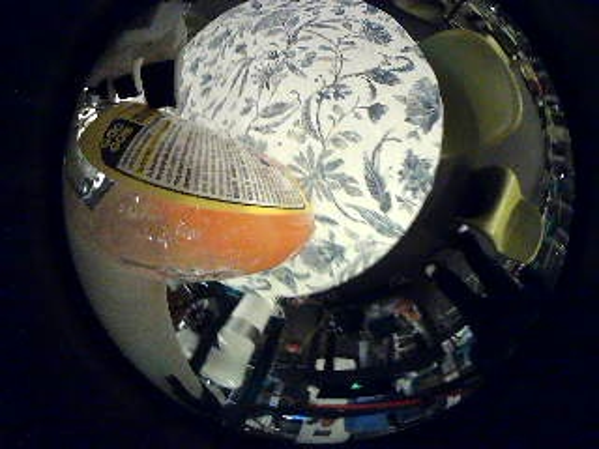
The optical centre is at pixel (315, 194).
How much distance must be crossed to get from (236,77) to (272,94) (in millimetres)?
114

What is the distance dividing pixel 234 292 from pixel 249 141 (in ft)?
1.705

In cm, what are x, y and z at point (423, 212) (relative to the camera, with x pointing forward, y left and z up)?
(101.8, -89.3, -21.2)

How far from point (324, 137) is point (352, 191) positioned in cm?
10.2

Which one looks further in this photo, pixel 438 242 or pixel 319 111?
pixel 438 242

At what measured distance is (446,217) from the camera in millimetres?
989

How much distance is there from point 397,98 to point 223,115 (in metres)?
0.342

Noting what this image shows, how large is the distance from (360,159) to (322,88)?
0.141 meters

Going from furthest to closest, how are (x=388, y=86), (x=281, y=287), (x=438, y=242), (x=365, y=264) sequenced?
(x=438, y=242) → (x=281, y=287) → (x=365, y=264) → (x=388, y=86)

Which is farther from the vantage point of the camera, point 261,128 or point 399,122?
point 261,128

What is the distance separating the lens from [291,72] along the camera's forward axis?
21.5 centimetres

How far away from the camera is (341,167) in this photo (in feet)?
0.753

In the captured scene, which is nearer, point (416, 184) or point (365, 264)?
point (416, 184)

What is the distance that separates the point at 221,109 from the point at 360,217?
35.8 centimetres

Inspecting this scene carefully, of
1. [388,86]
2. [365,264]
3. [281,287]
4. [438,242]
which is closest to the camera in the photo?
[388,86]

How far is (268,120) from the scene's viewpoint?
23.3 centimetres

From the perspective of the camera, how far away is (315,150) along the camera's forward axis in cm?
23.1

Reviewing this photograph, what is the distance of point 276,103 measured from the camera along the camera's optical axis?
22.7 cm

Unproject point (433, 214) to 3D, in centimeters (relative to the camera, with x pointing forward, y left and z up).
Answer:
(100.5, -99.6, -23.3)

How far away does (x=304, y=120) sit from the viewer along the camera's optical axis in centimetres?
22.6

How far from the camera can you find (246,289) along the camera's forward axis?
294 mm

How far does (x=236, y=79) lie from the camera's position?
228 mm

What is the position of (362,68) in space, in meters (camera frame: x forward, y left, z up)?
(0.200, -0.078, 0.216)
